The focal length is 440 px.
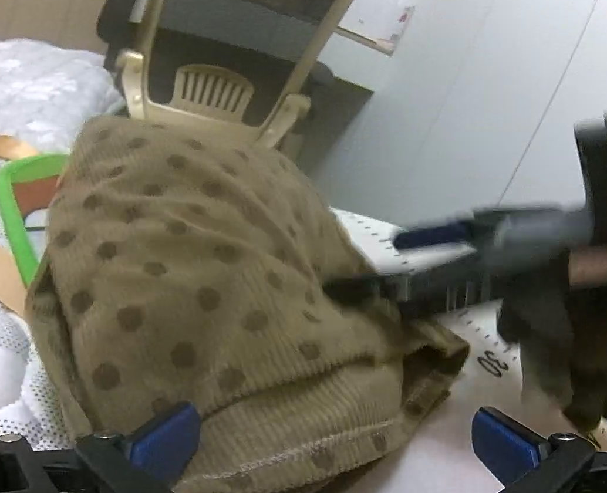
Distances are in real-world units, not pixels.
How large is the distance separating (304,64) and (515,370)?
3.130ft

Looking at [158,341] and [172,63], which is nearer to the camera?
[158,341]

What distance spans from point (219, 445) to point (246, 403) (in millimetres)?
17

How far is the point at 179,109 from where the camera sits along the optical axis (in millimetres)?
1000

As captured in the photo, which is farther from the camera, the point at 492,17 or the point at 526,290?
the point at 492,17

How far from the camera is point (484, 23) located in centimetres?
114.1

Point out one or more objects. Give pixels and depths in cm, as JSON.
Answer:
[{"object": "white mat", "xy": [428, 462], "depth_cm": 18.7}]

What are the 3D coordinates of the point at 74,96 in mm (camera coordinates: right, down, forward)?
(-345, -236, 575)

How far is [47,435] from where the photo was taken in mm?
148

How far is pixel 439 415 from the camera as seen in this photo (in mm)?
223

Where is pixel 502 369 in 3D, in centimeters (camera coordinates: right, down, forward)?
(14.6, 8.7, 29.0)

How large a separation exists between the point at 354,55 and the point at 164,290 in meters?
1.58

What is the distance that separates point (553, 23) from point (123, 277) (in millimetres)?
1203

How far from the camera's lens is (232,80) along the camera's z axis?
102.6 cm

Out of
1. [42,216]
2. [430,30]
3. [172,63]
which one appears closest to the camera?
[42,216]

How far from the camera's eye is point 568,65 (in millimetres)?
871

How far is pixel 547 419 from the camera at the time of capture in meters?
0.24

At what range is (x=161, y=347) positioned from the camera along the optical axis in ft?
0.45
